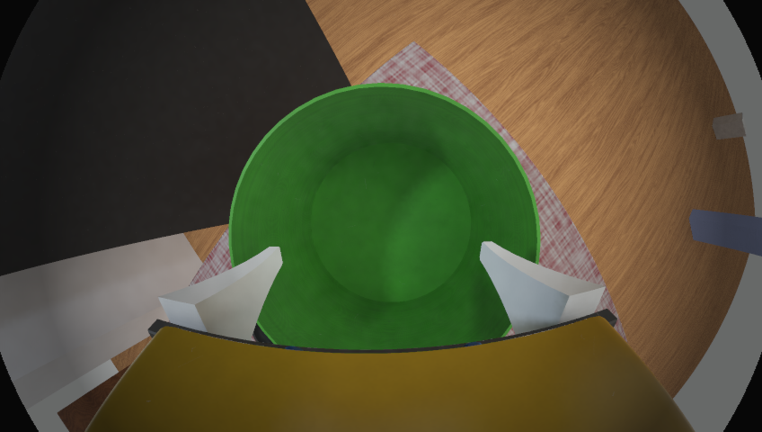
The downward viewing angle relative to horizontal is 83°.
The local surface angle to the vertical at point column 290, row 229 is 3°.
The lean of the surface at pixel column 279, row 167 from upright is 1°.
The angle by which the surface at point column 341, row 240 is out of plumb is 90°.
